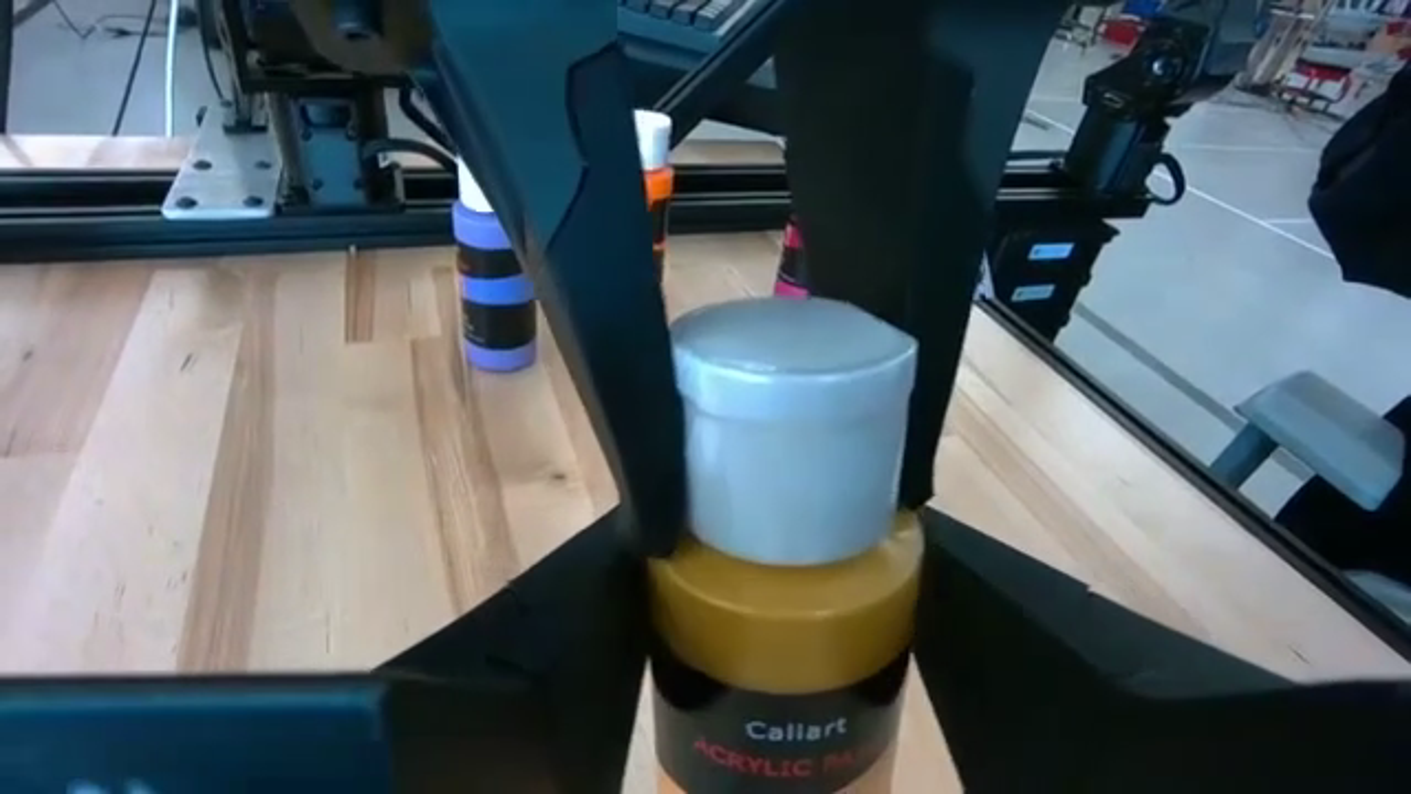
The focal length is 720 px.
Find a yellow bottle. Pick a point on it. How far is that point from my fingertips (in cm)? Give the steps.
Where the fingertips would meet: pixel (778, 528), depth ~ 11.0 cm
Yellow bottle: pixel (785, 583), depth ~ 7.6 cm
Ahead = object depth - fingertip depth = 7.6 - 11.0 = -3.4 cm
Right of the fingertips ~ -0.2 cm
Down from the fingertips ~ 0.0 cm
Straight-line distance = sqrt(ahead**2 + right**2 + down**2) = sqrt((-3.4)**2 + (-0.2)**2 + 0.0**2) = 3.4 cm
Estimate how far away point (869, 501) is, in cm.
7.5
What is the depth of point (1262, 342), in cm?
228.7
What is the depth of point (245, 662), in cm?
20.6
